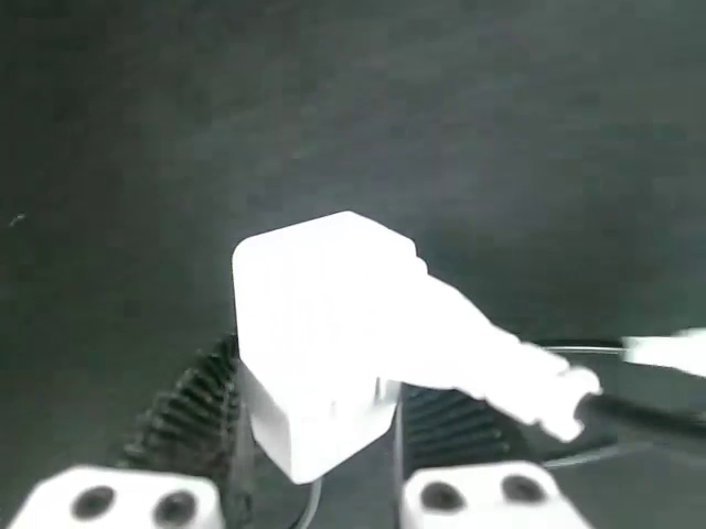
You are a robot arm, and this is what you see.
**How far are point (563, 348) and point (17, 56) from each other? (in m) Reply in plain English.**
From point (563, 348) to point (17, 56) it is 0.179m.

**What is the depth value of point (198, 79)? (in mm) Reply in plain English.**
Point (198, 79) lies at roughly 131mm from the camera.

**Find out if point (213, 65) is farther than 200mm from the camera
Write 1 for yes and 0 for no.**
0

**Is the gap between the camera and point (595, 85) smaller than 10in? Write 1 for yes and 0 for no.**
1

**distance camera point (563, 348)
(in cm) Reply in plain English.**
From the viewpoint of this photo, point (563, 348) is 16.4cm away.

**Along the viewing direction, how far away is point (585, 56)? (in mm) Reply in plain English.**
Point (585, 56) lies at roughly 127mm from the camera.

